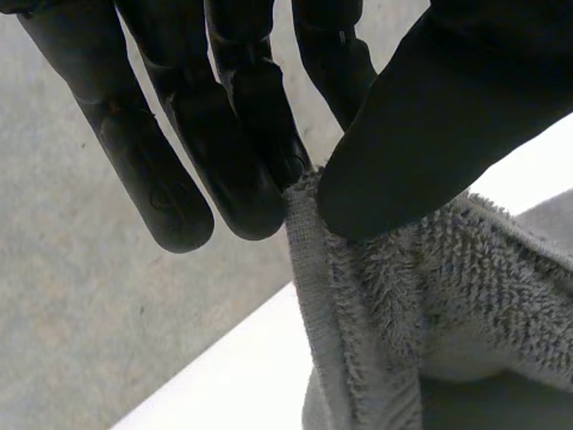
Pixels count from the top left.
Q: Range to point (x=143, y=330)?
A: 63.4 centimetres.
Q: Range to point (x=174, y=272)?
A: 65.0 centimetres.
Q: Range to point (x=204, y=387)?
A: 55.5 centimetres.
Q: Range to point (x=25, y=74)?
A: 60.5 centimetres.
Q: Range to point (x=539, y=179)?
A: 54.0 centimetres.
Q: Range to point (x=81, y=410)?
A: 60.5 centimetres.
